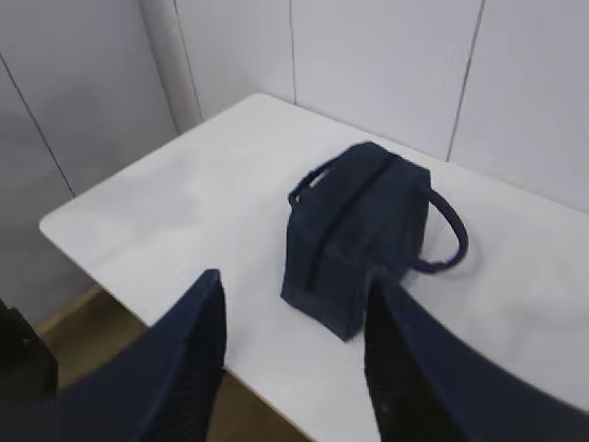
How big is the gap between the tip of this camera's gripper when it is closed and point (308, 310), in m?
0.528

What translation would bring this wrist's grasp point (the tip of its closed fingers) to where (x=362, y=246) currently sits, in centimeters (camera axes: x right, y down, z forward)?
(7.7, 2.3, 40.2)

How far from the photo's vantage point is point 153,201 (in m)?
0.871

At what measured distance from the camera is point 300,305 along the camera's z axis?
0.638 m

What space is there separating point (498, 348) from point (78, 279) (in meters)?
1.191

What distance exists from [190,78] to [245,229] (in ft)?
2.185

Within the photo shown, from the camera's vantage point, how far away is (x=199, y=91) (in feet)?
4.238

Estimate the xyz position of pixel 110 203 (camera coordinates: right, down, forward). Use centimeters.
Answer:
(-35.8, -0.1, 87.6)

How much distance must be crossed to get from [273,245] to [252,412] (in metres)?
0.782

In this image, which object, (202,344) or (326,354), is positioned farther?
(326,354)

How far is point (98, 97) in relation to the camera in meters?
1.154

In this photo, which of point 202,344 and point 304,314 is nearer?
point 202,344

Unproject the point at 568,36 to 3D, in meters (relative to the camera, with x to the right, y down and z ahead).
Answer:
(0.368, -0.227, 0.616)

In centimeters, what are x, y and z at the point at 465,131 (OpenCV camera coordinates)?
(30.3, -13.1, 81.5)

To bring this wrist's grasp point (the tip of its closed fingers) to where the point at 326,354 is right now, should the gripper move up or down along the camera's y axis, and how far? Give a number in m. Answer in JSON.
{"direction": "down", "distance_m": 0.173}

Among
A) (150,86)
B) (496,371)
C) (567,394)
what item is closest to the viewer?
(496,371)

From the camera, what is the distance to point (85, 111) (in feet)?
3.729

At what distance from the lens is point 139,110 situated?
1277mm

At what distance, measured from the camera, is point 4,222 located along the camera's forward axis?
108.4 centimetres

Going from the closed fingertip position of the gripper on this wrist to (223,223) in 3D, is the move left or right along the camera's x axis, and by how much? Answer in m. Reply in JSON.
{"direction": "left", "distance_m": 0.130}

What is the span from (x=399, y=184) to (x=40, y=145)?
0.897m

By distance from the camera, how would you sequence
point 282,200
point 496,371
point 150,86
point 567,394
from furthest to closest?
1. point 150,86
2. point 282,200
3. point 567,394
4. point 496,371

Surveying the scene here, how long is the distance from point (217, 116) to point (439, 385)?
1.080m

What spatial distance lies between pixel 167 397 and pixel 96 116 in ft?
4.048

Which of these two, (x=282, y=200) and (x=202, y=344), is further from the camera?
(x=282, y=200)

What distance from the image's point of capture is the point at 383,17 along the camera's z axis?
0.783 m

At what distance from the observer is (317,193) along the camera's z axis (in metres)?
0.573
